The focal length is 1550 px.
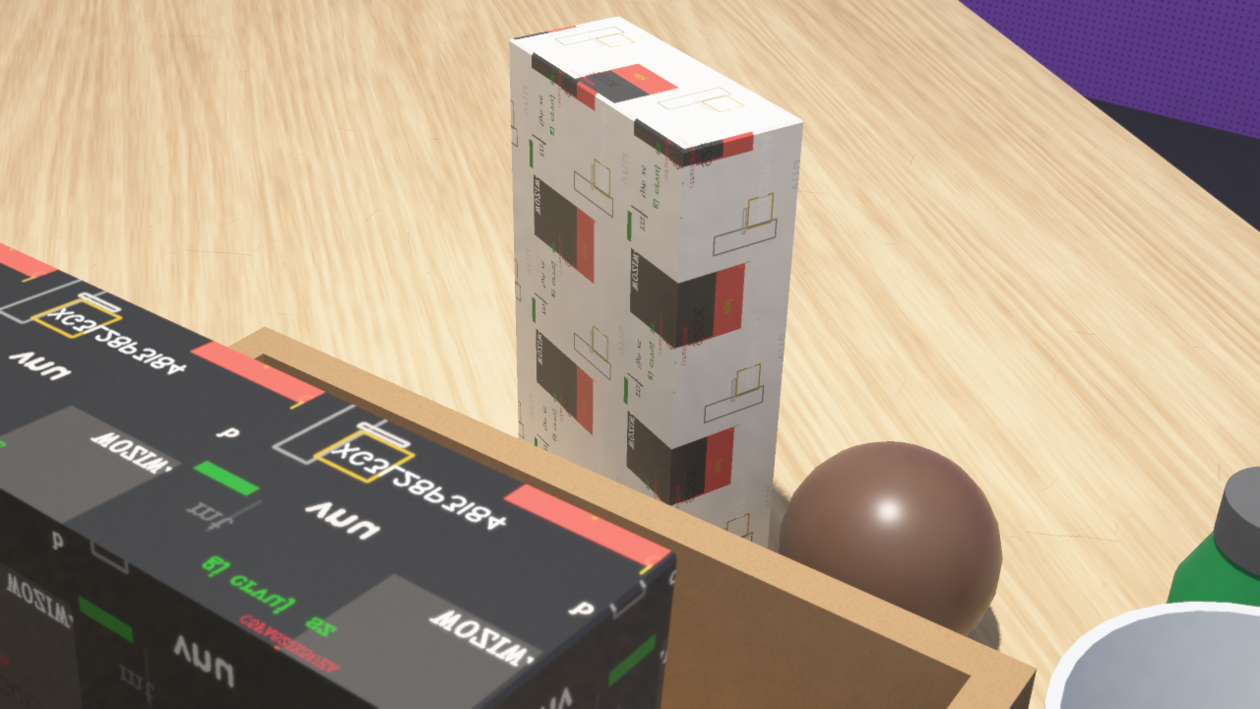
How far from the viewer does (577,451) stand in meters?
0.508

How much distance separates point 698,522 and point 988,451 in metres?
0.196

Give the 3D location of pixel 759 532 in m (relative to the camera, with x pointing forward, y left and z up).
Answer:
(0.494, -0.041, -0.057)

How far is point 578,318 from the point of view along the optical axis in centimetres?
48.1

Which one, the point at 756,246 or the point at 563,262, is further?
the point at 563,262

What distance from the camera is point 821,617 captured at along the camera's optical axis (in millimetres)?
386

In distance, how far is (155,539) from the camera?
0.238 m

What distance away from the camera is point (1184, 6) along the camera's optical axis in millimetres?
2895

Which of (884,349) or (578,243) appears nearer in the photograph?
(578,243)

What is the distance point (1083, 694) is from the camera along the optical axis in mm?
341

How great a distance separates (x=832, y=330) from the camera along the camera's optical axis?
2.106ft

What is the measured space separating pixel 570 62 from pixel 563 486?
12.4cm

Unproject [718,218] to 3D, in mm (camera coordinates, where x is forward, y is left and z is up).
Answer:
(420, -24, 37)

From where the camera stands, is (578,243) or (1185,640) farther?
(578,243)

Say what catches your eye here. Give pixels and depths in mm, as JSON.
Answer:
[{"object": "box", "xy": [652, 267], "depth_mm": 433}]

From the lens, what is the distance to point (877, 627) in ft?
1.243

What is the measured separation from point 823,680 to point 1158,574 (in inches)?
6.80

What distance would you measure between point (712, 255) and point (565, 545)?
0.633 feet
